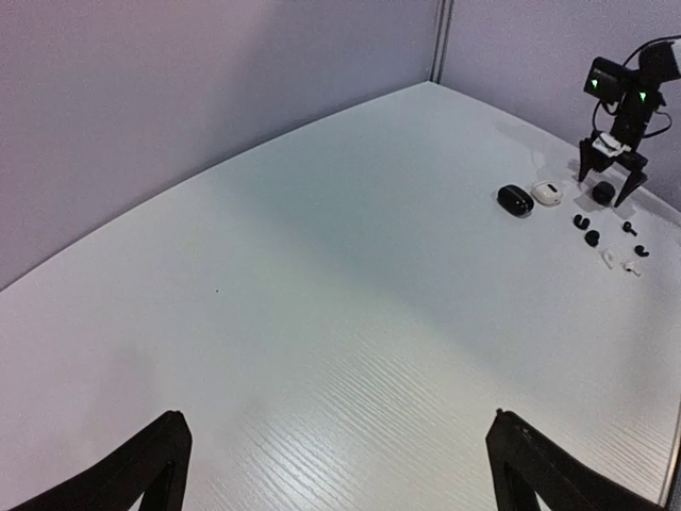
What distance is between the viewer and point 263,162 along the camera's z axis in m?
0.523

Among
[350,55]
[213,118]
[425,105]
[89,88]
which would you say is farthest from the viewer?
[425,105]

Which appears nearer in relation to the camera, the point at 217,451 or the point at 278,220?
the point at 217,451

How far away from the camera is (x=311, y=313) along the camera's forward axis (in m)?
0.346

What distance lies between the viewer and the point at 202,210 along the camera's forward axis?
0.444 m

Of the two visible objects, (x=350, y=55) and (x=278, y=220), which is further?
(x=350, y=55)

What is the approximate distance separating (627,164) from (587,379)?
367mm

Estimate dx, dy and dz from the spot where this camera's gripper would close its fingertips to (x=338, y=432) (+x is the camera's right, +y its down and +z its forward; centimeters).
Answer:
(0.1, 9.3, 17.3)

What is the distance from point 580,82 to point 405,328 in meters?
0.706

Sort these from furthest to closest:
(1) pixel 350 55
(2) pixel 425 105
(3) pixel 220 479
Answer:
(2) pixel 425 105 > (1) pixel 350 55 > (3) pixel 220 479

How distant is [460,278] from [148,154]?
42.0cm

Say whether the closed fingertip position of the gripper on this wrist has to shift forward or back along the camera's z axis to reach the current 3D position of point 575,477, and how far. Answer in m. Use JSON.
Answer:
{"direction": "back", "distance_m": 0.036}

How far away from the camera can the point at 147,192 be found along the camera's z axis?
45.6cm

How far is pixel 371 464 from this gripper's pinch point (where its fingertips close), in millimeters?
194

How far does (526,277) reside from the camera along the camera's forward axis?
390 mm

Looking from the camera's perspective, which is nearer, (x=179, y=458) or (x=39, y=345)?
(x=179, y=458)

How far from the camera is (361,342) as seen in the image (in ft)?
1.071

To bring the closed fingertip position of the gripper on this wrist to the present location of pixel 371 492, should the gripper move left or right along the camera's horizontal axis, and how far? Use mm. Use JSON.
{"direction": "right", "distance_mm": 26}

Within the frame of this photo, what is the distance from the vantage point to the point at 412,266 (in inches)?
15.53

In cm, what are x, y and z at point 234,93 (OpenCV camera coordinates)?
(-14.9, -22.9, 48.1)

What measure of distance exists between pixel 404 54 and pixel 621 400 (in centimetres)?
77.4

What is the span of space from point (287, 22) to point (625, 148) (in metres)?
0.570

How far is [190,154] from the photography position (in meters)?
0.482

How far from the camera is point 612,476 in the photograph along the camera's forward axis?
0.727 ft

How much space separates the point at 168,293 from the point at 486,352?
327 mm

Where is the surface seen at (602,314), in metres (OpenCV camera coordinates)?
(0.321, 0.078, 0.352)

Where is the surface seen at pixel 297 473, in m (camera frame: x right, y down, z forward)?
(-0.030, 0.170, 0.240)
